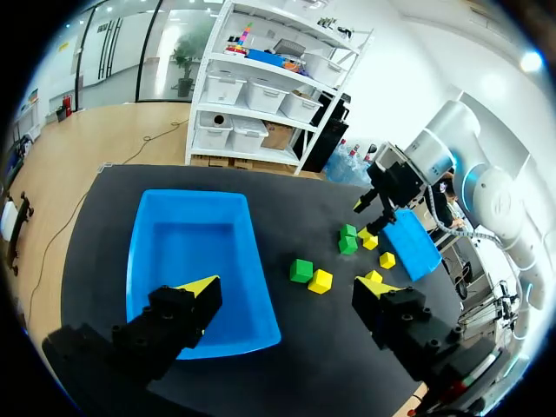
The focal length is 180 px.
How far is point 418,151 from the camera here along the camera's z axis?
0.271 m

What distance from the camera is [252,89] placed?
45.71 inches

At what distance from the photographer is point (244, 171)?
44.6 cm

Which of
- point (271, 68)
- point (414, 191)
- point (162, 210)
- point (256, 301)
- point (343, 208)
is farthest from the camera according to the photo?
point (271, 68)

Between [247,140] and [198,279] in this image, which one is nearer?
[198,279]

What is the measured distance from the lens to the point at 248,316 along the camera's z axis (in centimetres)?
23.0

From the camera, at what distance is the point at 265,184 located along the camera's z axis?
0.444 meters

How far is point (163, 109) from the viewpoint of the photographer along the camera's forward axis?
1.831 meters

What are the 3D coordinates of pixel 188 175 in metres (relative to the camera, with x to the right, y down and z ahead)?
(-0.219, -0.081, 0.360)

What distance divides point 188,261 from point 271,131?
1.581 metres

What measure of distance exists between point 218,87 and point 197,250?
1.286 m

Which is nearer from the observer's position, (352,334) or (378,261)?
(352,334)

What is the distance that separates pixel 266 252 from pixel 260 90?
1298mm

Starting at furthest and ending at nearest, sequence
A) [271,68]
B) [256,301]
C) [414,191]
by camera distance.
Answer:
[271,68] → [414,191] → [256,301]

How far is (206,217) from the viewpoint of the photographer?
0.967 feet

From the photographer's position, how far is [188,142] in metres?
1.255

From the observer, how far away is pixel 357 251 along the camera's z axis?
41.8 centimetres

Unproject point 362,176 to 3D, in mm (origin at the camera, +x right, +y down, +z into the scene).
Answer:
(768, -359, 1713)

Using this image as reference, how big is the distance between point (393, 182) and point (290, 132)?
60.09 inches

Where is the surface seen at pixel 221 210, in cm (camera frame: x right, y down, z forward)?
(-10.8, -0.3, 29.4)

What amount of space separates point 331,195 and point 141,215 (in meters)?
0.480

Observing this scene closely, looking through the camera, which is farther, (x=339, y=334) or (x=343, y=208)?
(x=343, y=208)

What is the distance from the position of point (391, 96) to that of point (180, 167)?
274.9 cm
